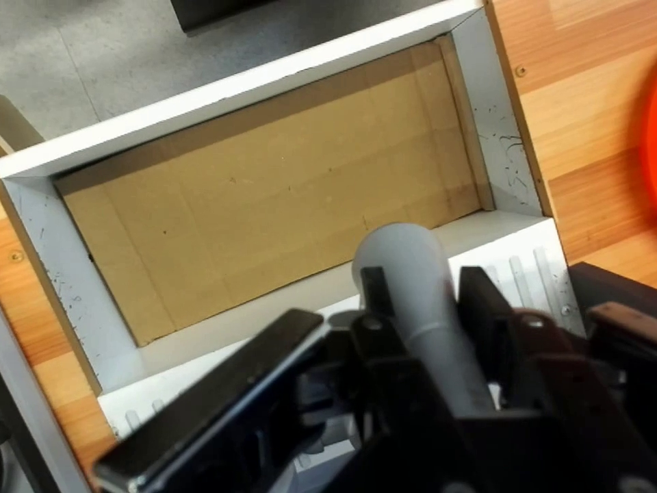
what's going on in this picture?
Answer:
a dark gripper is holding a smooth grey object over an open white drawer or box with a flat brown base.
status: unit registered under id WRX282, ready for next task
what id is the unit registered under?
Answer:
WRX282
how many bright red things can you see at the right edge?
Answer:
there's one, and it's only partly in view.
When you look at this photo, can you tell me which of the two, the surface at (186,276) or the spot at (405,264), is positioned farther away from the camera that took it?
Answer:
the surface at (186,276)
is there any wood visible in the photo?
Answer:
yes, there's a wooden surface with visible planks.
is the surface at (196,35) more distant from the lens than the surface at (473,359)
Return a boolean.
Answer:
true
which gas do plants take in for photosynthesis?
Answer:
carbon dioxide
